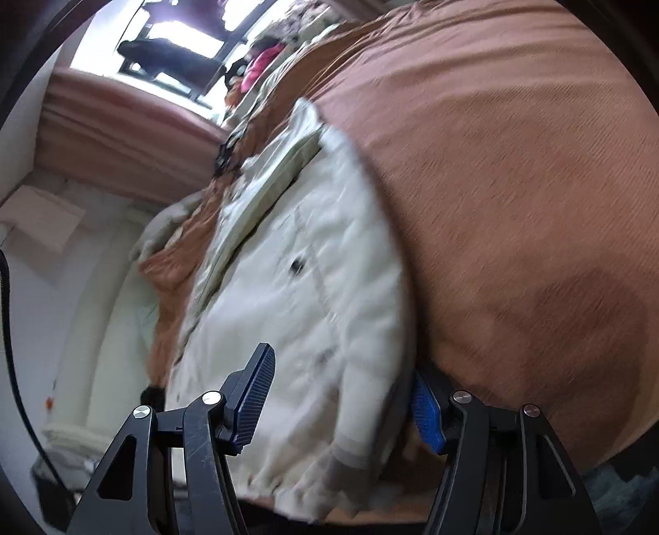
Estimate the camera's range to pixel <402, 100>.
16.3 cm

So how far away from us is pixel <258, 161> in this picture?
57.7 cm

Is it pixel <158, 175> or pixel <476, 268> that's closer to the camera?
pixel <476, 268>

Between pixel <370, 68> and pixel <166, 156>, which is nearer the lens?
pixel <370, 68>

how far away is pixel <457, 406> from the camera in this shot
6.6 cm

